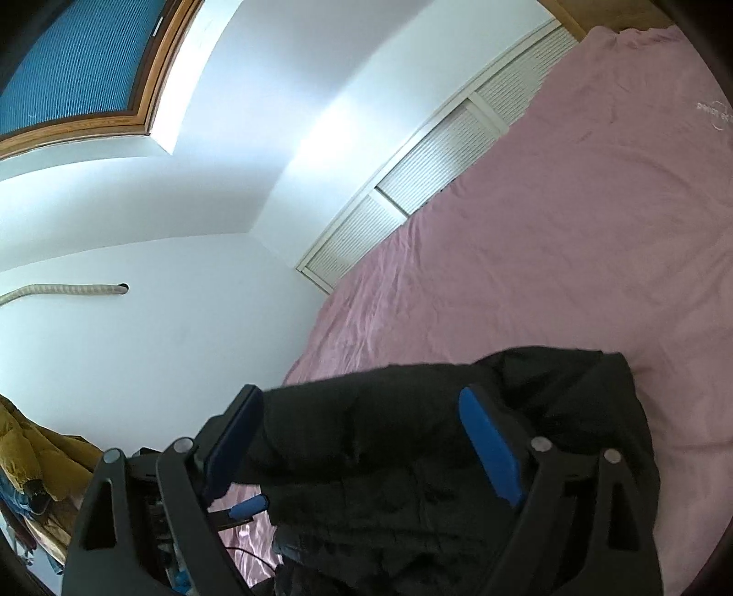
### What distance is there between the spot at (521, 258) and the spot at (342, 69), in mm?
Close to 1243mm.

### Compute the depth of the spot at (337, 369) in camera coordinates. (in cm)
81.9cm or so.

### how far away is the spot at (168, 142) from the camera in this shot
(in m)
The spot at (168, 142) sits about 0.924m away.

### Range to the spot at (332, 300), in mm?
The spot at (332, 300) sits about 1488mm away.

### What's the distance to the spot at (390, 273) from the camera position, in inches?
Somewhere near 39.8in.

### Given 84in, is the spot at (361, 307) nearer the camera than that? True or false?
true

